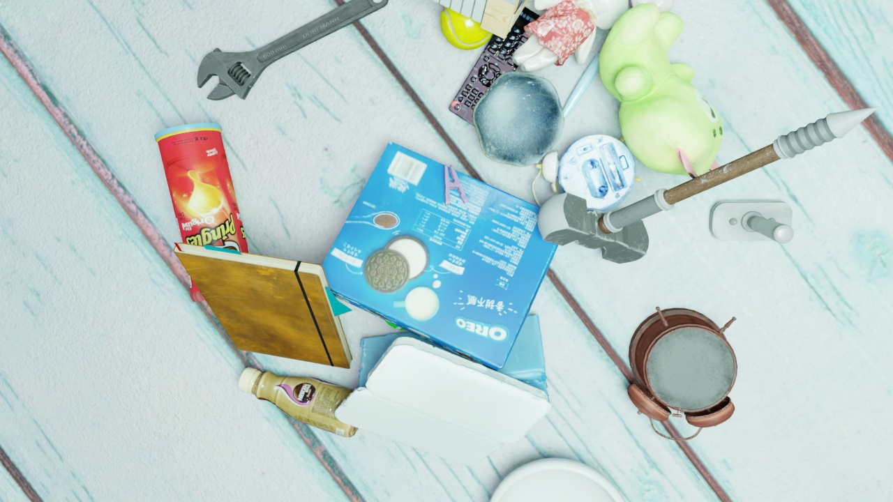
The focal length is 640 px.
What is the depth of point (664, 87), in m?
0.656
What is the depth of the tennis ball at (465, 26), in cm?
75.6
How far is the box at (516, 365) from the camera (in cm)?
81.8
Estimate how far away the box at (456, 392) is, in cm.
75.4
